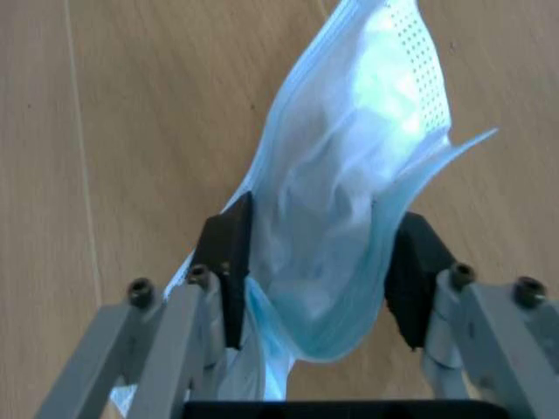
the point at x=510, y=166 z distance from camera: 13cm
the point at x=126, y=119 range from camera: 15cm
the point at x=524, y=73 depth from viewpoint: 14cm
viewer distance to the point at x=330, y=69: 14cm
